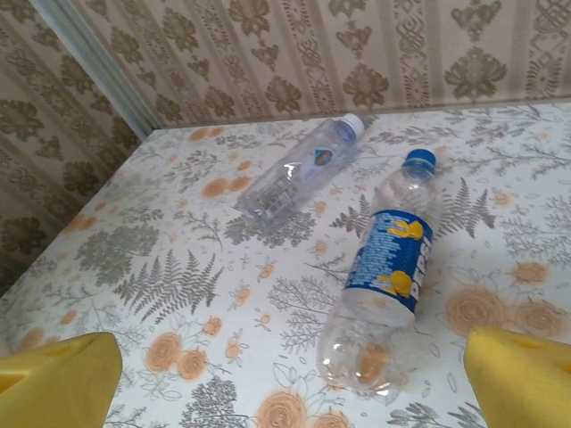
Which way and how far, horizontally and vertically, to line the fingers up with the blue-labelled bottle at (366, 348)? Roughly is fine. Centering the claw on the blue-labelled bottle at (366, 348) means moving it 0.06 meters right and 0.15 meters down.
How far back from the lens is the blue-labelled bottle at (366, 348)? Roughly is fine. The range from the camera to the blue-labelled bottle at (366, 348) is 0.28 meters.
